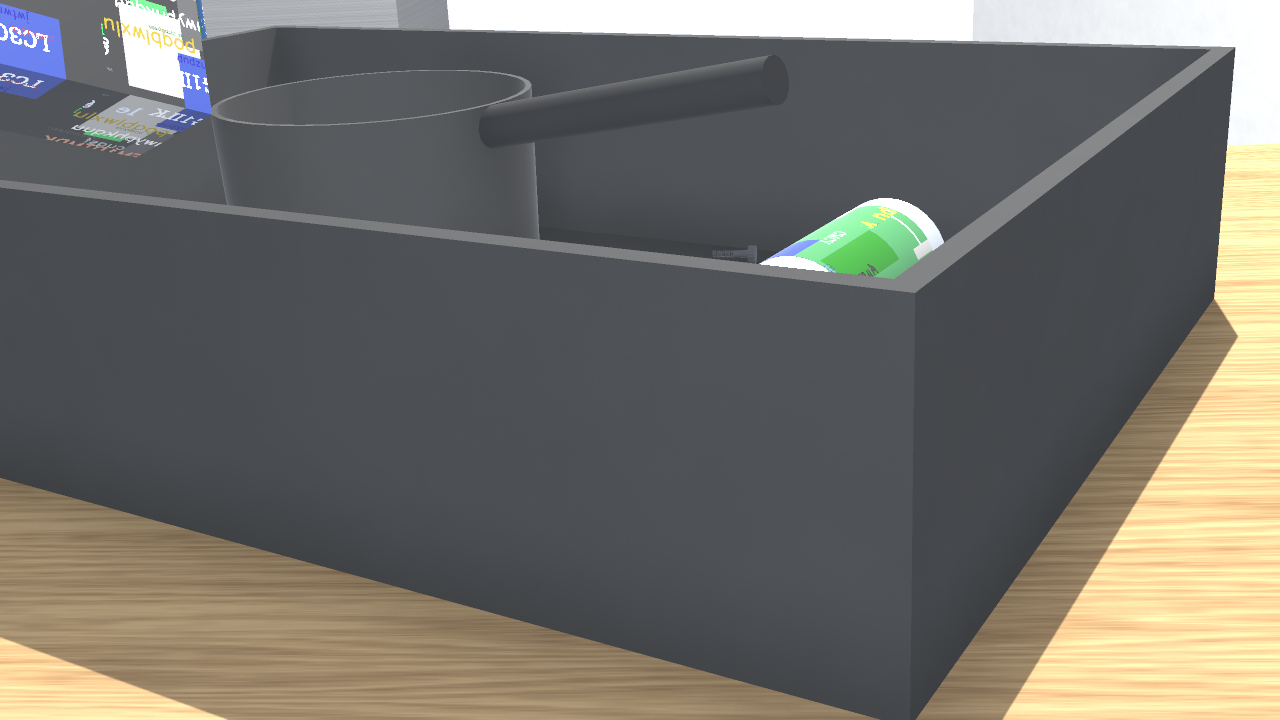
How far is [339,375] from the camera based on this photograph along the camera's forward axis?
17.77 inches

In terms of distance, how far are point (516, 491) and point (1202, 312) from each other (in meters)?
0.394

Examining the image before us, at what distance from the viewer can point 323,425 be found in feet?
1.518

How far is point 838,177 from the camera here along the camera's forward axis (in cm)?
77.3

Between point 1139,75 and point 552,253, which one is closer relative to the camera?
point 552,253

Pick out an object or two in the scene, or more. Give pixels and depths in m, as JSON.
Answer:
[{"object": "pot", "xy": [449, 149], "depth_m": 0.715}]

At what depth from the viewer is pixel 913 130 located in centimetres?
74.2

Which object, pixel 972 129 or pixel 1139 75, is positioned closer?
pixel 1139 75

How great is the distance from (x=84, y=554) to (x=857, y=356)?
0.297 metres

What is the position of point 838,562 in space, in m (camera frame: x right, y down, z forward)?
(0.052, 0.053, 0.376)

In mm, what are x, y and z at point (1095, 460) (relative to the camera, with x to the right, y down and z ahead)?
(166, 37, 526)

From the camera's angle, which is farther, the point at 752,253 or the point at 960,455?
the point at 752,253

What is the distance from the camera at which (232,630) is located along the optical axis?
0.448m

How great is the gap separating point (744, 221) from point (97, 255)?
1.319ft

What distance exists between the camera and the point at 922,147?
74.3 cm

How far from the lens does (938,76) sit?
0.726 m

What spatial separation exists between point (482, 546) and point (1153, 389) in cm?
30.3

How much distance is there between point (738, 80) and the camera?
2.058ft
